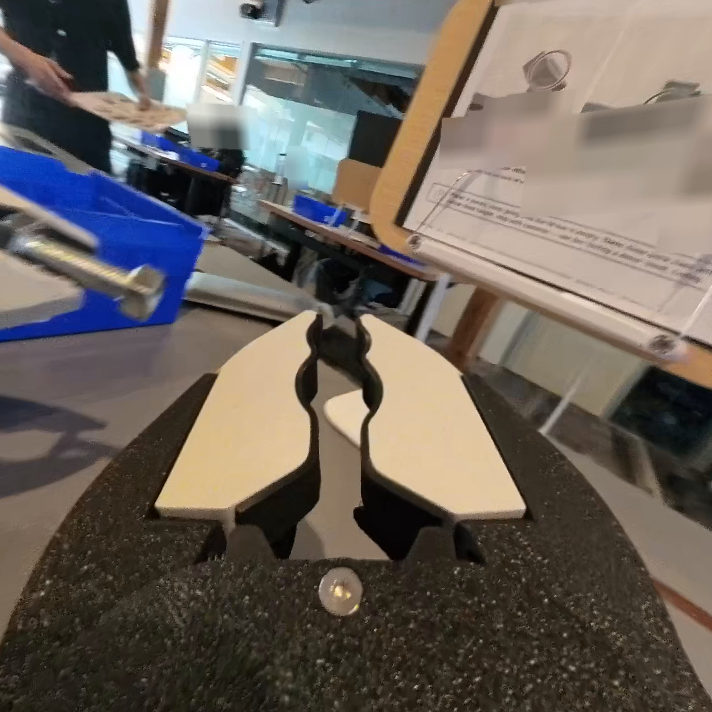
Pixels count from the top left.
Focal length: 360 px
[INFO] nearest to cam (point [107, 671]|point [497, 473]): point [107, 671]
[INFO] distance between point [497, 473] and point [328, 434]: 23.1 centimeters
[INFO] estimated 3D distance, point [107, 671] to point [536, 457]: 7.4 centimeters
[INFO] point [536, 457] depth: 7.4 centimeters
